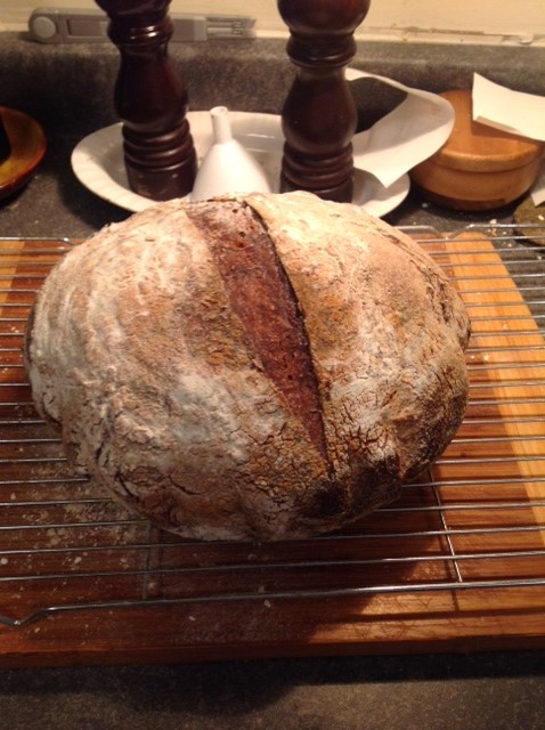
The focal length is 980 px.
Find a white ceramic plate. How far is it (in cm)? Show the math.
Pixel: (245, 128)
Edges: (72, 153), (407, 176)
Size in the image = √((407 − 72)² + (176 − 153)²) = 336 px
True size ≈ 27.5 cm
Distance from the camera = focal length × true size ÷ size in the image = 980 × 27.5 ÷ 336 = 80.2 cm
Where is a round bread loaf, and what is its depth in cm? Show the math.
Pixel: (251, 364)
Edges: (25, 357), (463, 371)
Size in the image = √((463 − 25)² + (371 − 357)²) = 438 px
True size ≈ 23.6 cm
Distance from the camera = focal length × true size ÷ size in the image = 980 × 23.6 ÷ 438 = 52.8 cm
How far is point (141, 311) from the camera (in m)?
0.52
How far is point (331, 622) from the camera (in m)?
0.55
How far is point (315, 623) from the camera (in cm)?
54.9
